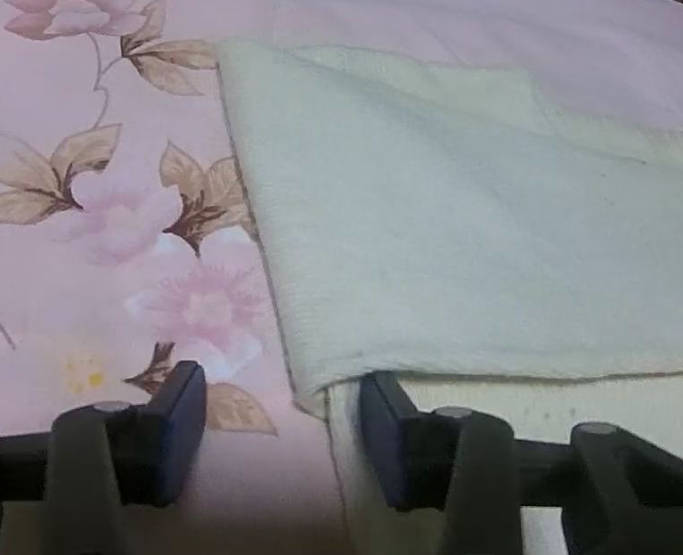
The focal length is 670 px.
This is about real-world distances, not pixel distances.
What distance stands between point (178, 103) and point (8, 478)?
0.530 feet

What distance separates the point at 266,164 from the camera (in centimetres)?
21.2

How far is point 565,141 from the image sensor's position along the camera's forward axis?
0.281m

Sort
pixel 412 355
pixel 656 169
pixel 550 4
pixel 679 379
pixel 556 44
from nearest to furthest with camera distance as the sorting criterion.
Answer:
pixel 412 355 → pixel 679 379 → pixel 656 169 → pixel 556 44 → pixel 550 4

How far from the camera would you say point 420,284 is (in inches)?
7.66

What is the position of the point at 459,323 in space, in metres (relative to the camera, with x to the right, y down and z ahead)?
(0.034, 0.013, 0.188)

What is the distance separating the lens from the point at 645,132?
1.039 feet

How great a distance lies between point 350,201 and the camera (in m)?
0.211

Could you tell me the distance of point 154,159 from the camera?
200mm

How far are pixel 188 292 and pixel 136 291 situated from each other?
0.014 meters

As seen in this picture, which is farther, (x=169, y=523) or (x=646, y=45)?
(x=646, y=45)

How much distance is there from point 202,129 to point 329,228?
57mm

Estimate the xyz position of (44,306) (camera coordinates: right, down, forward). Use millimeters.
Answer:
(-74, 8, 154)

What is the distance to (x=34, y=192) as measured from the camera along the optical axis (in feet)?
0.581

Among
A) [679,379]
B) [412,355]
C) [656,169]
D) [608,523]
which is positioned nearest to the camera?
[608,523]

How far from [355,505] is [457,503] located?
68mm

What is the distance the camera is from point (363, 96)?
25.5 centimetres

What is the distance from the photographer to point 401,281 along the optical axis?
0.635ft

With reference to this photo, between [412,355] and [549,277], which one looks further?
[549,277]

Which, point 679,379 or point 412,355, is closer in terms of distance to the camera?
point 412,355

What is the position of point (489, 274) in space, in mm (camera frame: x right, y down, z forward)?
(47, -1, 206)

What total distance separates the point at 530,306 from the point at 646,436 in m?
0.055

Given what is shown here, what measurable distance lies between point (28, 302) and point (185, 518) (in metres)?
0.068
